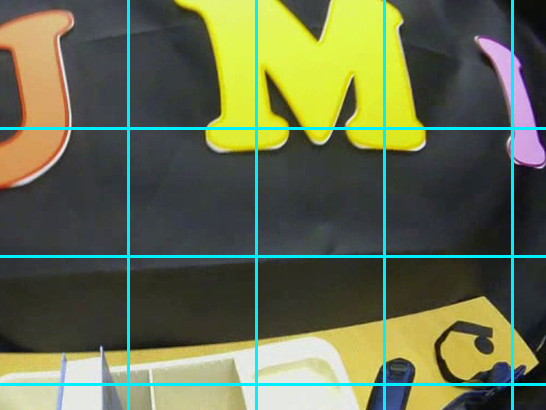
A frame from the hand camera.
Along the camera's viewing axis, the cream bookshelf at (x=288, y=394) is 27 cm out.
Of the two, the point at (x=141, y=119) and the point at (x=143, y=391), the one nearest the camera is the point at (x=143, y=391).
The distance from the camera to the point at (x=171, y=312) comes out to 47 cm.
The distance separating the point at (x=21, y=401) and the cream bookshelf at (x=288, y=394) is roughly 25 cm.
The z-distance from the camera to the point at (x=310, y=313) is 54 cm.
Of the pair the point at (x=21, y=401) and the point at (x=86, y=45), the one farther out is the point at (x=86, y=45).
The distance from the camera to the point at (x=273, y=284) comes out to 49 cm.
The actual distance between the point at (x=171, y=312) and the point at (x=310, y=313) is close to 22 cm.
